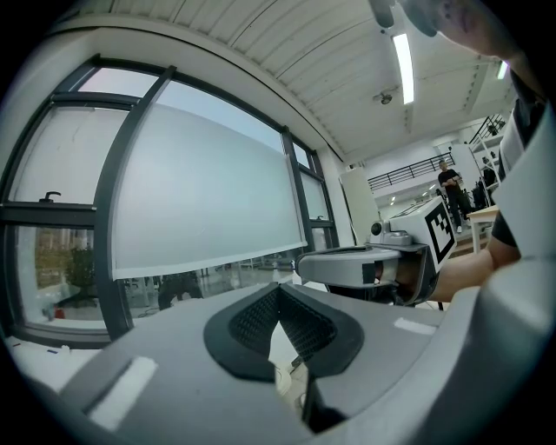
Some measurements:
depth from camera for pixel [267, 278]
Roughly 110.1 centimetres

Camera distance of pixel [339, 163]?
Roughly 269.3 centimetres

Depth to pixel [387, 282], please.
Roughly 10.6 centimetres

Pixel [360, 266] — depth?
Roughly 11.1 centimetres

Given pixel [228, 163] and pixel [349, 171], return the one closer to the camera.
Pixel [228, 163]

Depth reading at pixel [390, 262]?
Roughly 10.5 centimetres

Estimate, in the real 3D scene, the distance from pixel [339, 163] to pixel [360, 266].
Roughly 321.0 centimetres

How far apart are pixel [349, 171] and pixel [387, 282] in real space, point to point?
Roughly 235.7 centimetres

